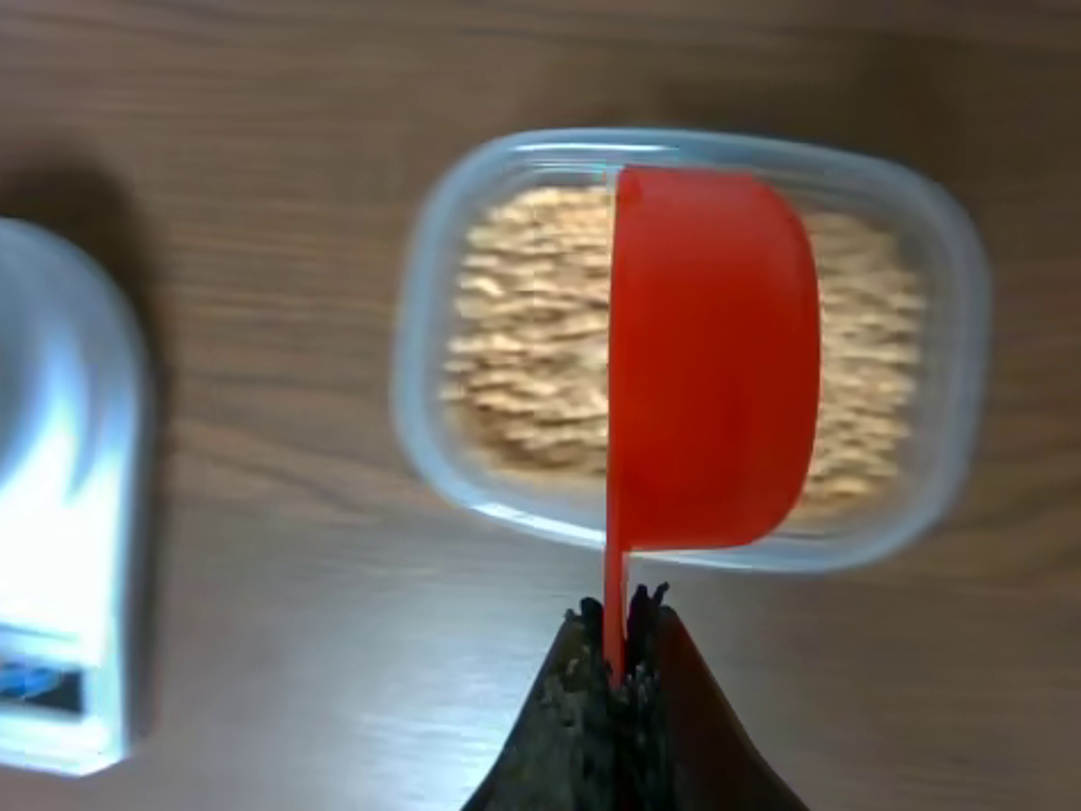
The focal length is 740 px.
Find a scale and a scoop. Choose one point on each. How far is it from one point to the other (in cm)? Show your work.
Scale: at (7, 555), depth ≈ 28.5 cm
Scoop: at (714, 282), depth ≈ 9.1 cm
Offset in the image plane ≈ 25.6 cm
Depth offset = 28.5 − 9.1 = 19.4 cm
Total distance = √(offset in the image plane² + depth offset²) = √(25.6² + 19.4²) = 32.1 cm
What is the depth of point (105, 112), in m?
0.31
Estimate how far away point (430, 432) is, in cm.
22.0
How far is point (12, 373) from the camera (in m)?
0.27
